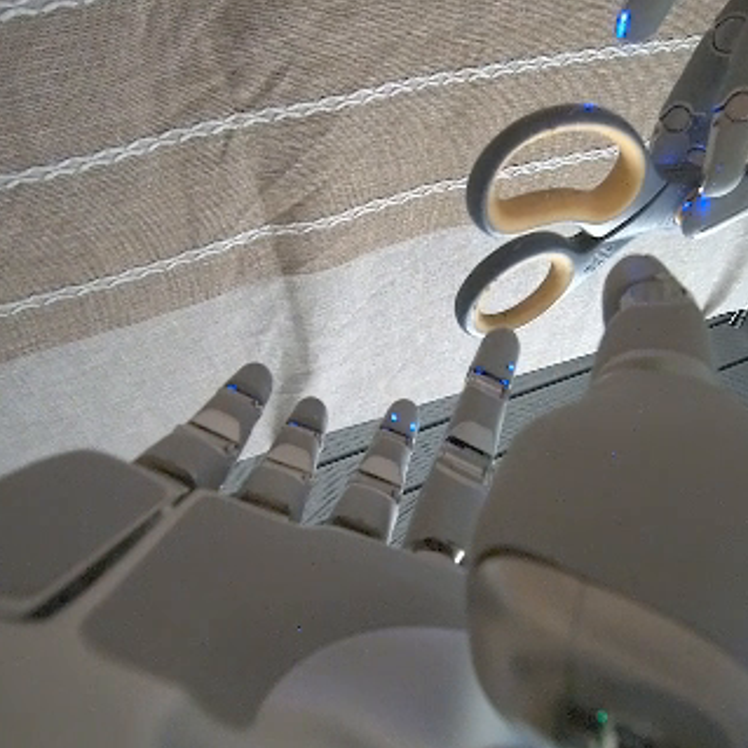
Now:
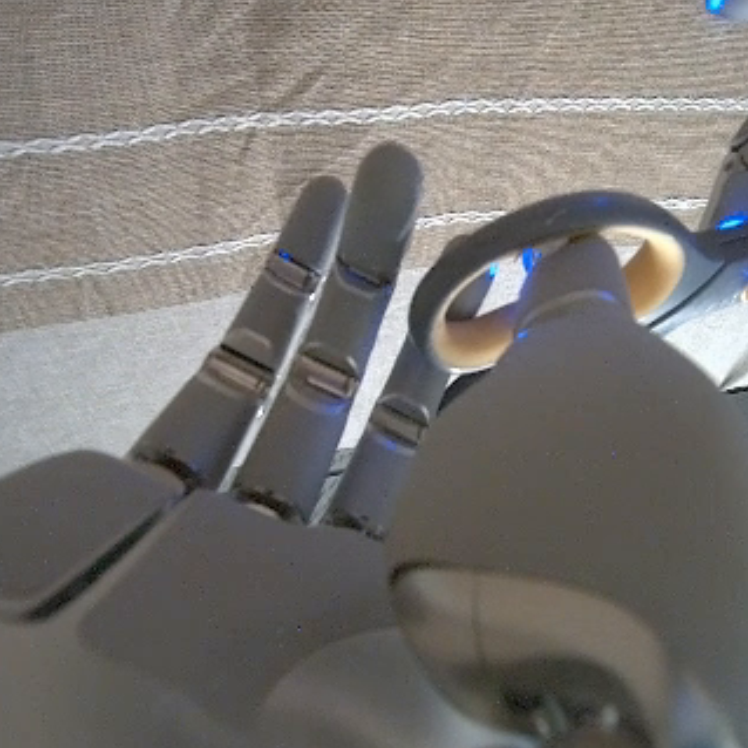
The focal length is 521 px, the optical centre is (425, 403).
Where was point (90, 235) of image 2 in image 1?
[88, 254]
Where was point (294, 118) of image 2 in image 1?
[267, 115]
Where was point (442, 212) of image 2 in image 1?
[417, 185]
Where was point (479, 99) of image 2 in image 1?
[439, 72]
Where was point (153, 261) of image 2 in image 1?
[151, 270]
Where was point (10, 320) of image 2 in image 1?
[22, 345]
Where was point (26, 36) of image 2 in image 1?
[9, 71]
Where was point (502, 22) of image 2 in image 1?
out of view
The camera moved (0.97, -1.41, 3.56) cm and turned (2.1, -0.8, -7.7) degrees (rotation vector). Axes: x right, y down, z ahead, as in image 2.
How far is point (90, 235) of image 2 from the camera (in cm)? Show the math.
Match in image 1: (88, 254)
Lens distortion: small, but non-square pixels can throw off triangulation
Depth ≈ 49.3 cm
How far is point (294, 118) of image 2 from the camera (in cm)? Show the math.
Match in image 1: (267, 115)
Lens distortion: small, but non-square pixels can throw off triangulation
Depth ≈ 47.5 cm
